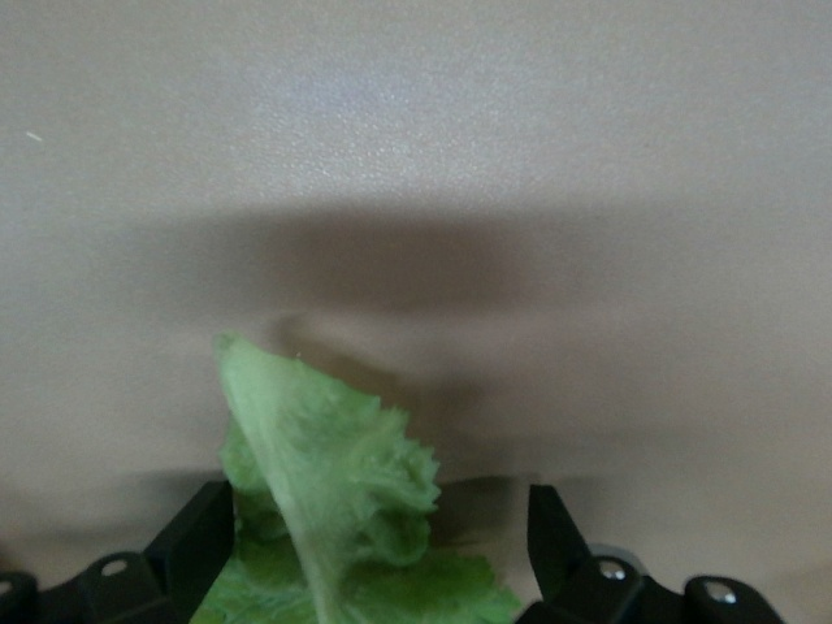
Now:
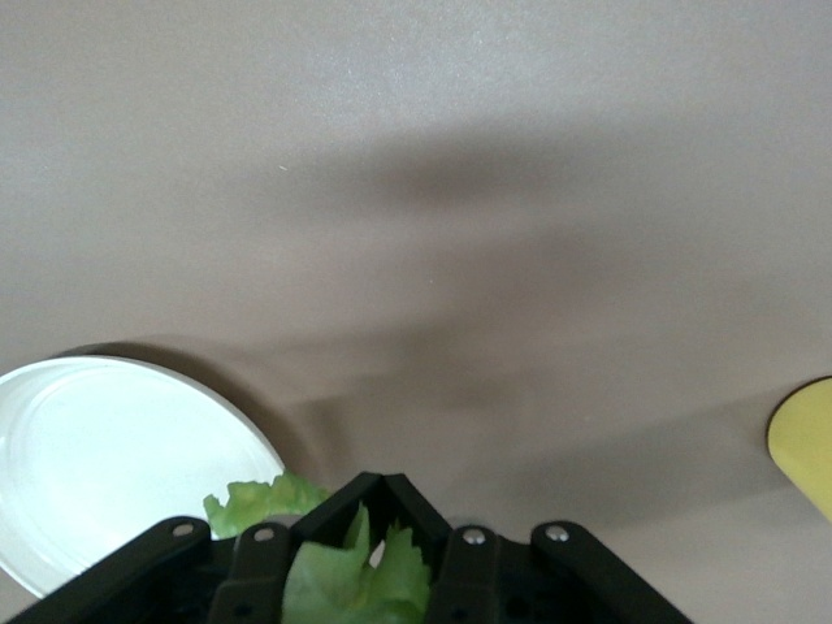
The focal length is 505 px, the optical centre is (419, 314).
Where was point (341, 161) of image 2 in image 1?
[146, 138]
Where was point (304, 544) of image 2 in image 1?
on the gripper
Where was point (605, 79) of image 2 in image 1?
[603, 33]
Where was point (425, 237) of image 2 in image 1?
[292, 280]
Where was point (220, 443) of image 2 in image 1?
out of view
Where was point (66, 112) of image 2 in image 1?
out of view
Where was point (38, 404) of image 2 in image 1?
out of view
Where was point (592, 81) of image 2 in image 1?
[581, 33]
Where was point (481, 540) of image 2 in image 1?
on the gripper
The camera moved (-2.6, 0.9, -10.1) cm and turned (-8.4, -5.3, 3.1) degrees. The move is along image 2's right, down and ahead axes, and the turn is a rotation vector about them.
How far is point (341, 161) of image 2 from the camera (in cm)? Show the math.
Same point in image 1: (146, 138)
Lens distortion: small
Without the rotation = (146, 138) rotated by (8.4, 5.3, -3.1) degrees = (178, 75)
Disparity in x = 178 − 341 = -163 px
Pixels from centre = 178 − 419 = -241 px
Depth = (focal length × move right − pixels from centre × move ahead) ÷ disparity = (505 × (-2.6) − (-241) × (-10.1)) ÷ (-163) = (-1313 − 2434.1) ÷ (-163) = -3747.1 ÷ (-163) = 23.0 cm
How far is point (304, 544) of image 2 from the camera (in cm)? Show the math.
Same point in image 1: it moves with the camera, so can't triangulate
Depth by eye ≈ 11.1 cm
